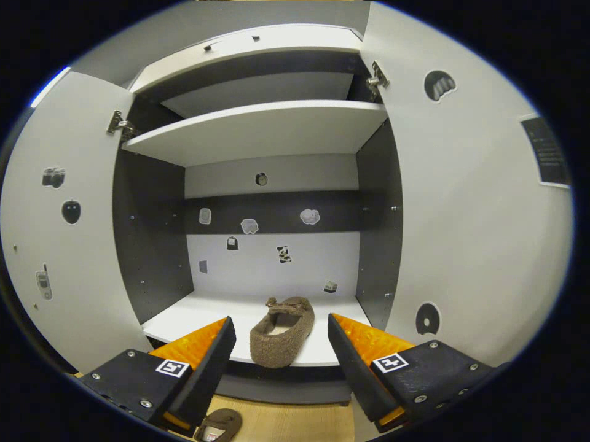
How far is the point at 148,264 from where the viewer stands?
0.347 meters

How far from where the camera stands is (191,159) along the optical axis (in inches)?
17.34

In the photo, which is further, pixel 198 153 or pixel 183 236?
pixel 183 236

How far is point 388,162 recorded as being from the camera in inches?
11.03

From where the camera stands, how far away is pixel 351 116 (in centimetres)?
25.2

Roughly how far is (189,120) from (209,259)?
458mm

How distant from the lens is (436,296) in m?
0.132

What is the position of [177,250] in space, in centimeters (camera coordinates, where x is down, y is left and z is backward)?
(9.4, 33.4, -48.0)

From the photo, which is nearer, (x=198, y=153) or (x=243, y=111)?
(x=243, y=111)

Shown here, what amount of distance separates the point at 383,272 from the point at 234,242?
1.330ft

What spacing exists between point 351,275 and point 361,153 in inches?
14.96

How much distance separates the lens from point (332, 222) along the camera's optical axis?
53.1cm

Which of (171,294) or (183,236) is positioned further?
(183,236)

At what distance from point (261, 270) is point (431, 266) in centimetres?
47.3

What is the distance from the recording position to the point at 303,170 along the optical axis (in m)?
0.519

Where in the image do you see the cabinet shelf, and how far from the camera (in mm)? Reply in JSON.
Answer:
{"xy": [190, 316], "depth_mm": 384}

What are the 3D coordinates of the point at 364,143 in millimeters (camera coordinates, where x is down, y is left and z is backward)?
(-197, -161, -392)

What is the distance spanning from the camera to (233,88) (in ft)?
1.093
